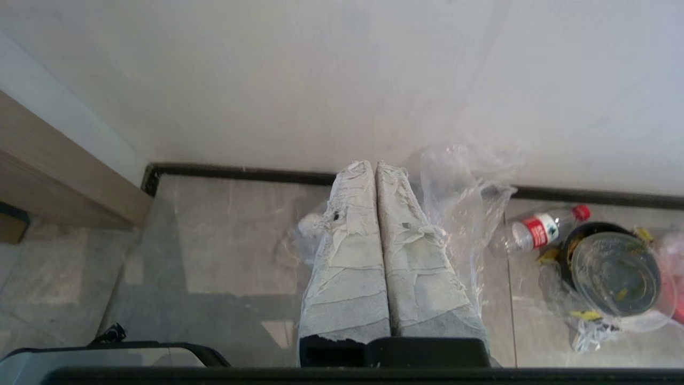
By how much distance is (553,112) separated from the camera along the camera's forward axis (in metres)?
0.513

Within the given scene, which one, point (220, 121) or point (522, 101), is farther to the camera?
point (220, 121)

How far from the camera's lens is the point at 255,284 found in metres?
0.721

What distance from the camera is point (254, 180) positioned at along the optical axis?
0.817 m

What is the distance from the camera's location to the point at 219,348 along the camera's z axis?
0.673 meters

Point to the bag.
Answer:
(465, 198)

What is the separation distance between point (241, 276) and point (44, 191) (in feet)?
1.221

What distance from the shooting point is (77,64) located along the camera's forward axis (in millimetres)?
522

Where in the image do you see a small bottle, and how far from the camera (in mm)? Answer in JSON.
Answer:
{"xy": [536, 230], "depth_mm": 677}

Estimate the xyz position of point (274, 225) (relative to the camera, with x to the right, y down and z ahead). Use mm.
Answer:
(-151, 70, 770)

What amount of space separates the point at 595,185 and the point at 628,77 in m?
0.342

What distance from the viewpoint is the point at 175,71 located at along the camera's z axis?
0.515m

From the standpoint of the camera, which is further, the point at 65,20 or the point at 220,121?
the point at 220,121

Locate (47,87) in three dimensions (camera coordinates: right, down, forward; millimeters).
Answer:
(-466, -169, 543)

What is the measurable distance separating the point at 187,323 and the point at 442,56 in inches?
26.42

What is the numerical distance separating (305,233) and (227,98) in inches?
12.93

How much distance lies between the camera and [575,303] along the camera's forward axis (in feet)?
2.179

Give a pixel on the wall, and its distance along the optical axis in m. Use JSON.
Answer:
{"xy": [342, 81], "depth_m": 0.498}

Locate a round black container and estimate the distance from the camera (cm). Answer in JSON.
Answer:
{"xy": [614, 267], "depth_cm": 62.9}

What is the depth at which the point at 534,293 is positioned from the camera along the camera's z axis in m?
0.679

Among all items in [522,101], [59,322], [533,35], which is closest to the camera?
[533,35]
